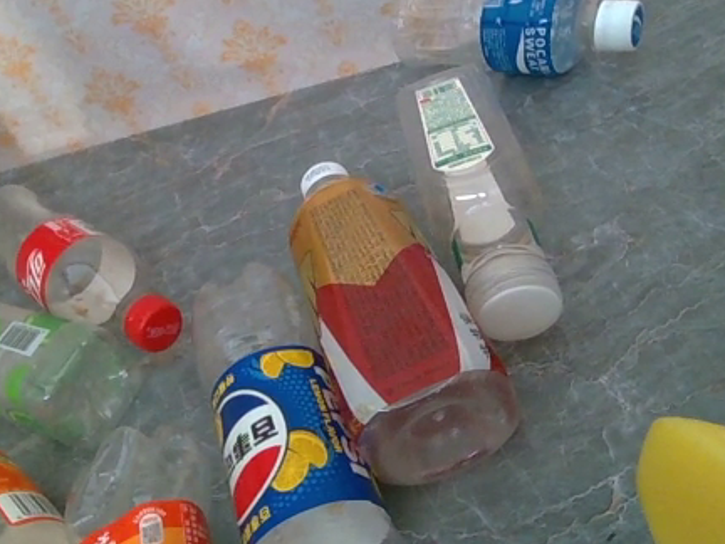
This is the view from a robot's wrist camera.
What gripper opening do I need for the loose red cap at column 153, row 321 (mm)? I'd say 32 mm.
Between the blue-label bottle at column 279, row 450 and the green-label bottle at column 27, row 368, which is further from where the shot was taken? The green-label bottle is deeper.
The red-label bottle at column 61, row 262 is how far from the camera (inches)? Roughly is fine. Around 16 in.
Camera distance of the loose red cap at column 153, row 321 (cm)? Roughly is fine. The loose red cap at column 153, row 321 sits about 36 cm away.
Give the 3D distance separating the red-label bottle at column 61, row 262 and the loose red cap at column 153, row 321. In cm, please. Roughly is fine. Best guess: 8 cm.
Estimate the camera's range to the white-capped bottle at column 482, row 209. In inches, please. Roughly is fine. That's 12 in.
